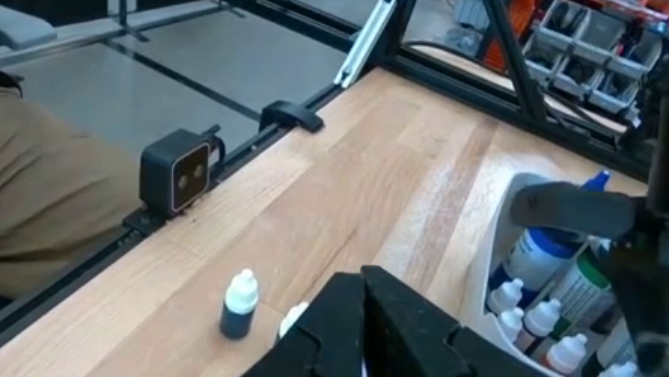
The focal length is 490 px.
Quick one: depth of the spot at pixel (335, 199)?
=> roughly 42.1 centimeters
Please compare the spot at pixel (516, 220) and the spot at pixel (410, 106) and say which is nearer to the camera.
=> the spot at pixel (516, 220)
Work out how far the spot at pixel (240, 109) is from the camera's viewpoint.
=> roughly 208.8 centimeters
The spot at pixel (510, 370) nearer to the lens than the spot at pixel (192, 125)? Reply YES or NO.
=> YES
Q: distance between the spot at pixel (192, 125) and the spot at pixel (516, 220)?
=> roughly 177.8 centimeters
